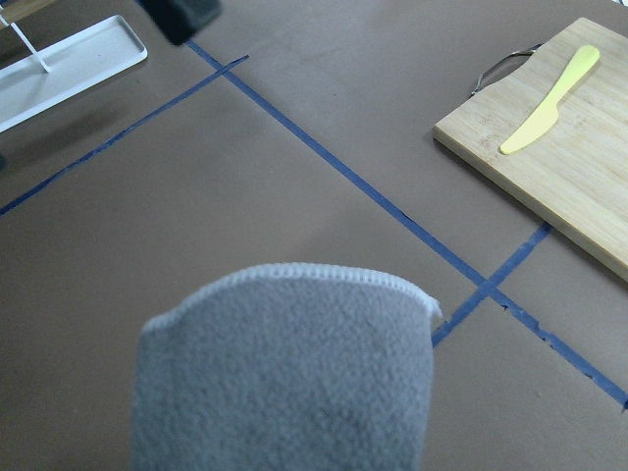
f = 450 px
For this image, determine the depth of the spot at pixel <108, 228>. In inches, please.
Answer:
Roughly 18 in.
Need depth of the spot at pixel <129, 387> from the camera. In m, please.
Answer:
The camera is 0.37 m from the spot at pixel <129, 387>.
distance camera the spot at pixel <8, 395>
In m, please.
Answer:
That's 0.38 m.
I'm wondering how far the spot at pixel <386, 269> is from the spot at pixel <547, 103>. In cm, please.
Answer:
It comes to 24 cm.
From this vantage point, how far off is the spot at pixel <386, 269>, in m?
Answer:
Estimated at 0.40 m.
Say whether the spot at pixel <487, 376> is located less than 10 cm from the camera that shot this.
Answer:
No.
